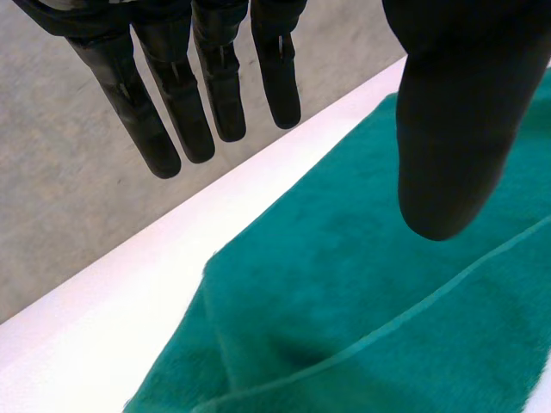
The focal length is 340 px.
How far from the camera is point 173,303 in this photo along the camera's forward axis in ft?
1.37

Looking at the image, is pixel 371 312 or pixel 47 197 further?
pixel 47 197

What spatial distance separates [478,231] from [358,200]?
0.14 meters

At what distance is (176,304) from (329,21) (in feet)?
2.21

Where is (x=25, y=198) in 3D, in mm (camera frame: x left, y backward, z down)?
(408, -544, -18)

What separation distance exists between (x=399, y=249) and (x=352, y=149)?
228 millimetres

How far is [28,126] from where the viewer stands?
20.64 inches

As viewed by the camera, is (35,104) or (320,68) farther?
(320,68)

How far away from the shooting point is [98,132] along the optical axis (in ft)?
1.89

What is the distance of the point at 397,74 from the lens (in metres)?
0.78

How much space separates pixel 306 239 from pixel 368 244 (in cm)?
7.5

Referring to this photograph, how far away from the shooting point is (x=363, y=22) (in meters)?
0.80

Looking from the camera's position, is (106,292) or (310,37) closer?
(106,292)

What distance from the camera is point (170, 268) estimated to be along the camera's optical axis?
1.579 feet

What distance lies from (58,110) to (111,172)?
0.13m

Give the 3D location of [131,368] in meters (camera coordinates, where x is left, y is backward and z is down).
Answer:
(0.154, -0.356, 0.170)

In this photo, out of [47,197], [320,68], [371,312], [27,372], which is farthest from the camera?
[320,68]

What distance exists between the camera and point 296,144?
666mm

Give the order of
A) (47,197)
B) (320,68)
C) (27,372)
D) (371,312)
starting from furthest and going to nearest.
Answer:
(320,68) > (47,197) > (27,372) > (371,312)

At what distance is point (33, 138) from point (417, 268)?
0.58m

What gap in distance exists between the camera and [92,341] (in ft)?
1.38

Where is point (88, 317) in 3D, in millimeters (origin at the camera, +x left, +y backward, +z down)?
(262, -467, 150)

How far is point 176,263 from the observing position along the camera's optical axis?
488 mm
